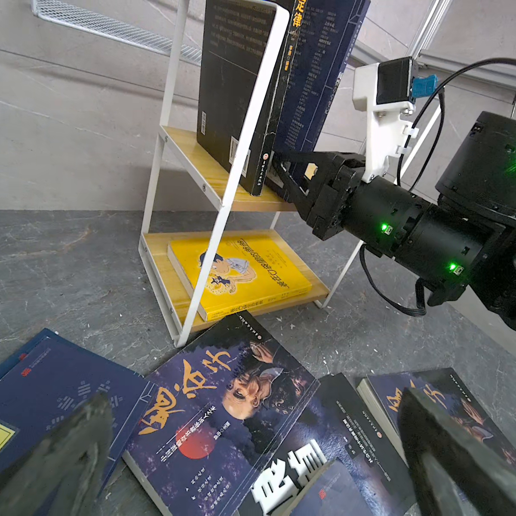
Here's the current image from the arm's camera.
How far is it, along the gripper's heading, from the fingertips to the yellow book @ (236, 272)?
Approx. 13.2 in
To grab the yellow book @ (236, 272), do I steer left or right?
Left
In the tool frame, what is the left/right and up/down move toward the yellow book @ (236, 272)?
Left 1.2 in / down 6.1 in
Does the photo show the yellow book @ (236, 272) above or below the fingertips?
Above
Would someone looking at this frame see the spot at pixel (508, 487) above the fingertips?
No
